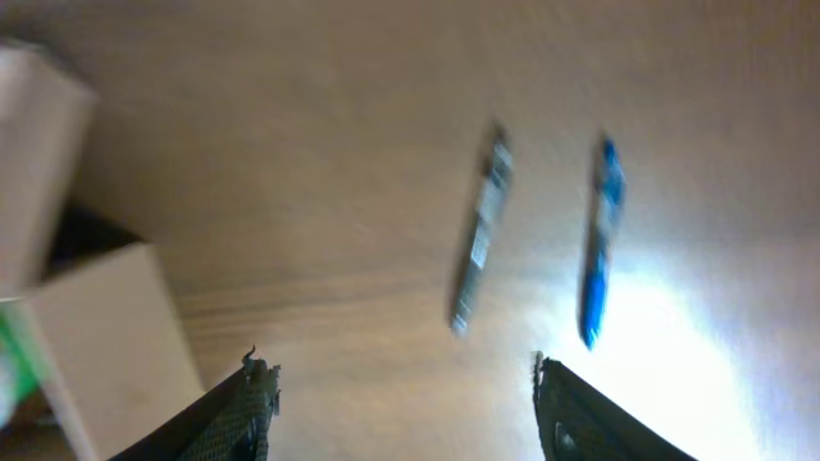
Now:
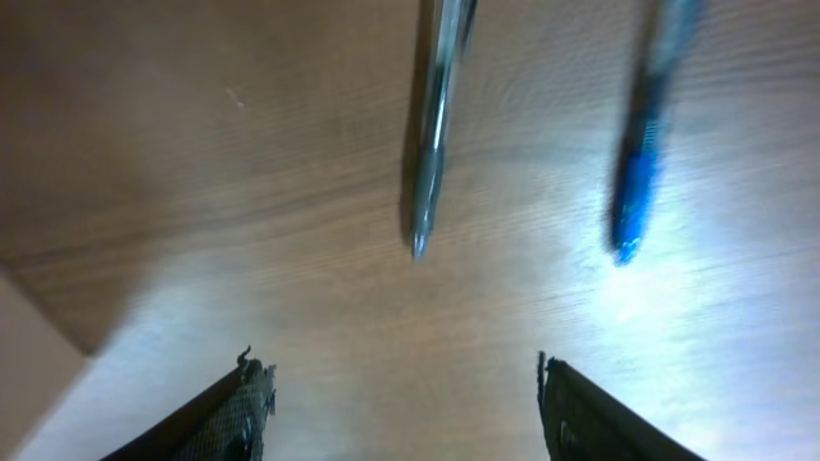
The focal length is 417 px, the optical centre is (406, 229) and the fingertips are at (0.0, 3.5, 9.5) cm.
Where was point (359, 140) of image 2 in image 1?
[429, 258]
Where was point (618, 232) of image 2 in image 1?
[585, 325]
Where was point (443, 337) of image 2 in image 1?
[465, 396]
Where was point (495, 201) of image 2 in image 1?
[507, 302]
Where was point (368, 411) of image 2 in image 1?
out of view
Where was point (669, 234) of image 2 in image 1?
[620, 329]
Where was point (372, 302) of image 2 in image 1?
[418, 365]
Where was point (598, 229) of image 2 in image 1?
[573, 323]
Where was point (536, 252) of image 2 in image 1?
[532, 337]
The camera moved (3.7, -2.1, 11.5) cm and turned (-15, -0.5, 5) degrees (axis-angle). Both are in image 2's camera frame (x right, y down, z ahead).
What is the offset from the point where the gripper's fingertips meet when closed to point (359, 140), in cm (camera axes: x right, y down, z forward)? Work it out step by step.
Match in image 1: (429, 258)
Lens distortion: small
Corrected for the turn = (429, 258) rotated by (15, 0.5, -5) degrees = (431, 146)
Shift in x = 431 - 359 = 72 px
Pixels from centre = 431 - 406 = 25 px
Depth = (focal length * move right - pixels from centre * move ahead) / shift = (417 * 3.7 - 25 * 11.5) / 72 = (1542.9 - 287.5) / 72 = 1255.4 / 72 = 17.4 cm
Right of the camera = (x - centre x) * depth / focal length = (359 - 406) * 17.4 / 417 = -2.0 cm
Down from the camera = (y - centre y) * depth / focal length = (140 - 229) * 17.4 / 417 = -3.7 cm
Offset = (right, down, depth) - fingertips = (-2.0, -3.7, 17.4) - (0.0, 3.5, 9.5) = (-2.0, -7.2, 7.9) cm
Between the fingers? no
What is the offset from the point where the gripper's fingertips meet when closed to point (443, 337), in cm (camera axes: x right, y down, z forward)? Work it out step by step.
Match in image 1: (465, 396)
Lens distortion: small
Corrected for the turn = (465, 396) rotated by (15, 0.5, -5) degrees = (474, 274)
Shift in y = 274 - 337 = -63 px
Pixels from centre = 274 - 229 = 45 px
Depth = (focal length * move down - pixels from centre * move ahead) / shift = (417 * (-2.1) - 45 * 11.5) / (-63) = (-875.7 - 517.5) / (-63) = -1393.2 / (-63) = 22.1 cm
Right of the camera = (x - centre x) * depth / focal length = (443 - 406) * 22.1 / 417 = 2.0 cm
Down from the camera = (y - centre y) * depth / focal length = (337 - 229) * 22.1 / 417 = 5.7 cm
Offset = (right, down, depth) - fingertips = (2.0, 5.7, 22.1) - (0.0, 3.5, 9.5) = (2.0, 2.2, 12.6) cm
Between the fingers? no
